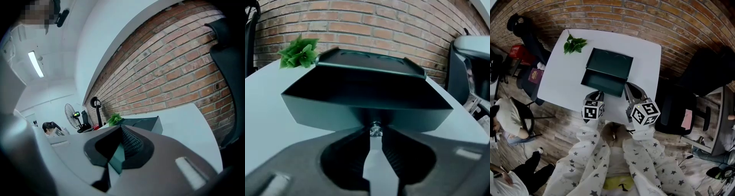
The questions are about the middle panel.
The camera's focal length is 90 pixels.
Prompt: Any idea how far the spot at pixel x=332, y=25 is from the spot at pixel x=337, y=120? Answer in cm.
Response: around 47.9 cm

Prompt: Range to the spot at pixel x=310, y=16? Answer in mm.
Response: around 292 mm

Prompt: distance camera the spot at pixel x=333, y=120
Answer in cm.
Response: around 11.6 cm

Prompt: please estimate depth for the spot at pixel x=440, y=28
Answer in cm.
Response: around 32.8 cm

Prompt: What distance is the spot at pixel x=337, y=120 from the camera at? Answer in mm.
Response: around 116 mm

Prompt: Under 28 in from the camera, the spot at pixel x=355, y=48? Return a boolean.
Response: true

